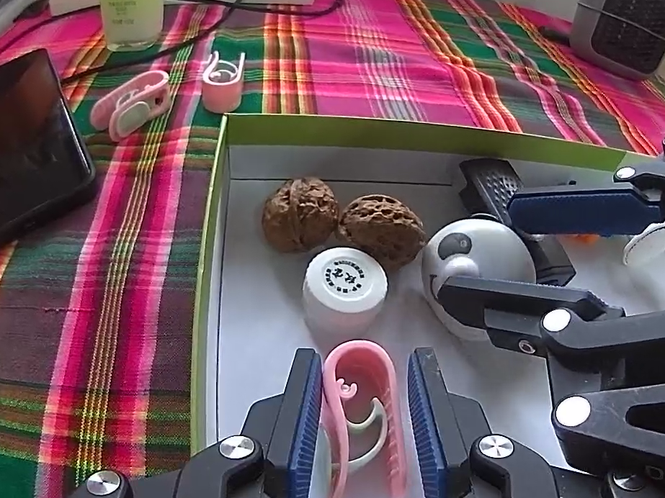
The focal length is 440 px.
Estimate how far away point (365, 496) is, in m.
0.116
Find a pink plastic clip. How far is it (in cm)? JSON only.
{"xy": [140, 99], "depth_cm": 19.5}
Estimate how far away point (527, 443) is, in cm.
13.4
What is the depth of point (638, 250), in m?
0.187
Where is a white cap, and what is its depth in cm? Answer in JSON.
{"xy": [345, 284], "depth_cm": 14.1}
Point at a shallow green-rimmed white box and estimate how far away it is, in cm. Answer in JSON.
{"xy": [248, 294], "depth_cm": 15.3}
